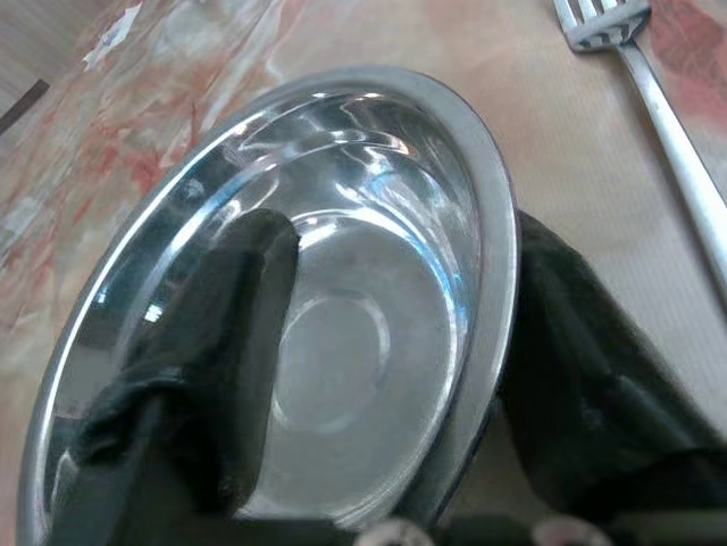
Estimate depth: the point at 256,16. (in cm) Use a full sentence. The range from the camera to the point at 256,16 is 31.9 centimeters.
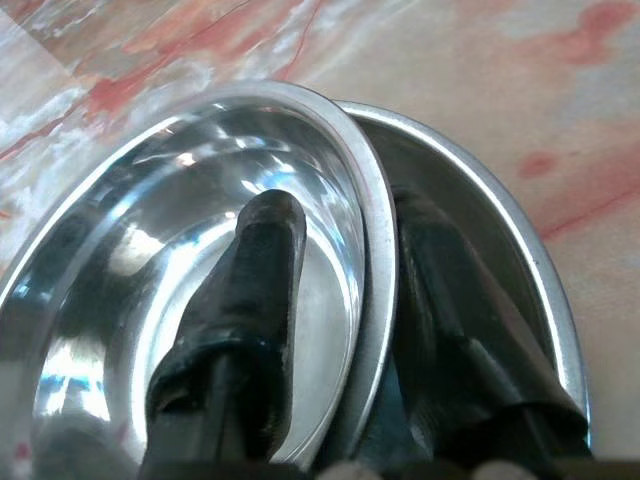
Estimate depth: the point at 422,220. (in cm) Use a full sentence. The range from the camera to the point at 422,220 is 7.6 centimeters.
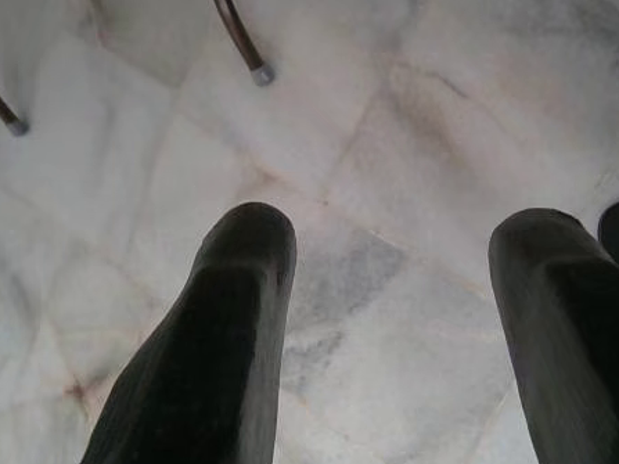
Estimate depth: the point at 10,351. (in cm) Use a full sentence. The range from the camera to the point at 10,351 is 97.2 centimeters.
